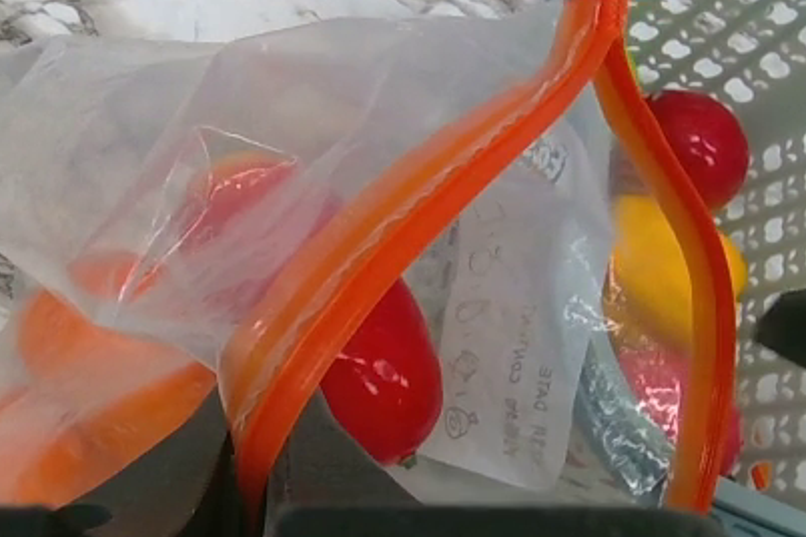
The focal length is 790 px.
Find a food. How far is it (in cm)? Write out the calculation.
Location: (702, 131)
Opposite edges: (681, 91), (736, 192)
Span in the image = sqrt((736 - 681)**2 + (192 - 91)**2) = 115 px
Physical span ~ 6.0 cm
Distance = focal length * physical span / span in the image = 790 * 6.0 / 115 = 41.2 cm
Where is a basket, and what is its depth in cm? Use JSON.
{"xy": [786, 1], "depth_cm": 36.6}
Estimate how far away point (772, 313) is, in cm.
18.7
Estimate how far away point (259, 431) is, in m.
0.100
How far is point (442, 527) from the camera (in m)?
0.033
